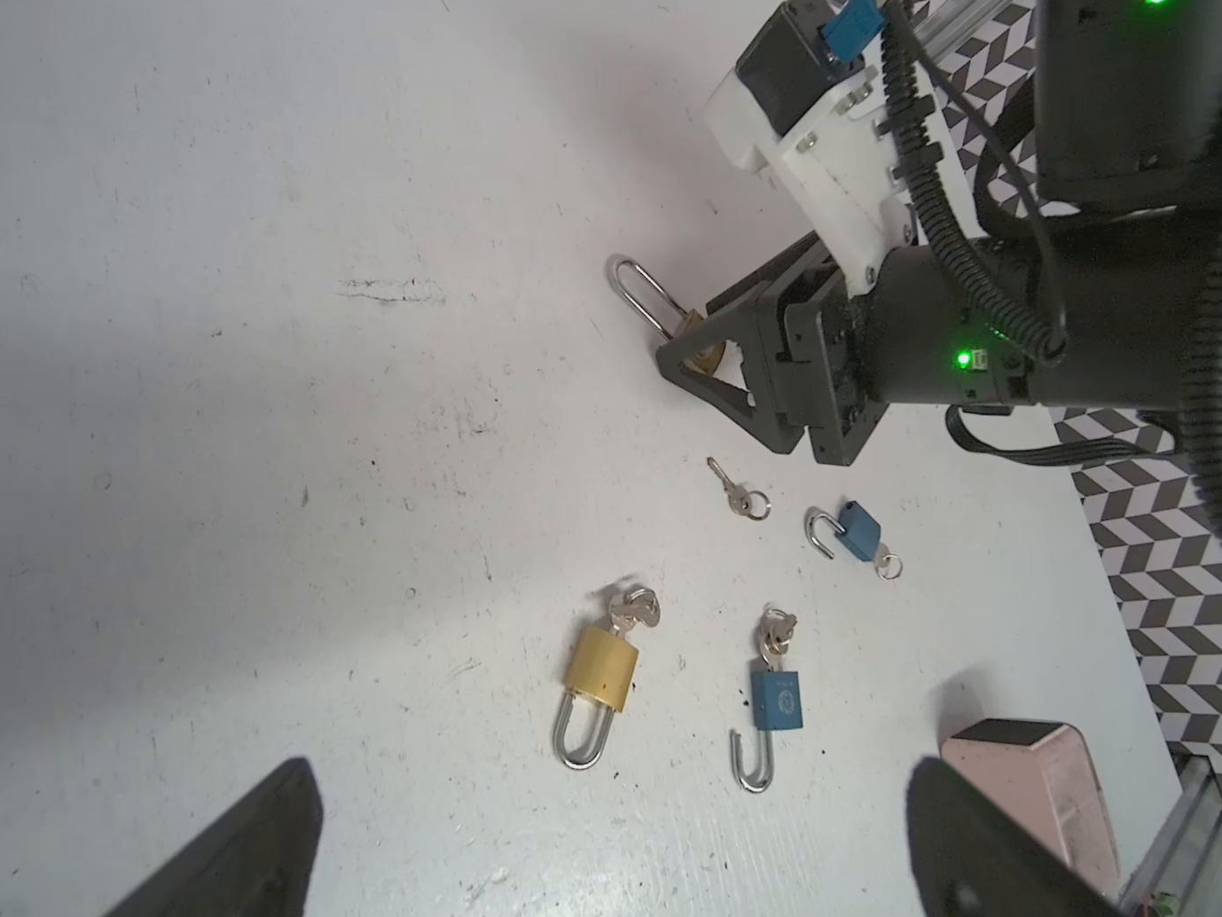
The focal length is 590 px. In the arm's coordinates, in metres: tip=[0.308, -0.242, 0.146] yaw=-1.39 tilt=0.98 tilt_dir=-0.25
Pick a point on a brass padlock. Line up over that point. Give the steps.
Brass padlock: at (604, 660)
Where the gripper would land: (394, 755)
Error right in the picture ≈ 0.073 m
Error up in the picture ≈ 0.029 m
Picture right, in the arm's axes = (cos(yaw), sin(yaw)) = (cos(-1.39), sin(-1.39)) = (0.180, -0.984)
Picture up, in the arm's axes = (-sin(yaw), cos(yaw)) = (0.984, 0.180)
Move = error right * picture right + error up * picture up = 0.073 * (0.180, -0.984) + 0.029 * (0.984, 0.180) = (0.042, -0.067) m
Goal = tip + move = (0.308, -0.242) + (0.042, -0.067) = (0.350, -0.309) m
Length of the move = sqrt(0.042^2 + (-0.067)^2) = 0.079 m
Lined up before the move (within 0.02 m)? 0.079 >= 0.02, so no
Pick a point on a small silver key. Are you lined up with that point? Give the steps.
Small silver key: at (740, 497)
Where the gripper would land: (394, 755)
Error right in the picture ≈ 0.161 m
Error up in the picture ≈ 0.108 m
Picture right, in the arm's axes = (cos(yaw), sin(yaw)) = (cos(-1.39), sin(-1.39)) = (0.180, -0.984)
Picture up, in the arm's axes = (-sin(yaw), cos(yaw)) = (0.984, 0.180)
Move = error right * picture right + error up * picture up = 0.161 * (0.180, -0.984) + 0.108 * (0.984, 0.180) = (0.135, -0.139) m
Goal = tip + move = (0.308, -0.242) + (0.135, -0.139) = (0.443, -0.381) m
Length of the move = sqrt(0.135^2 + (-0.139)^2) = 0.194 m
Lined up (within 0.02 m)? 0.194 >= 0.02, so no
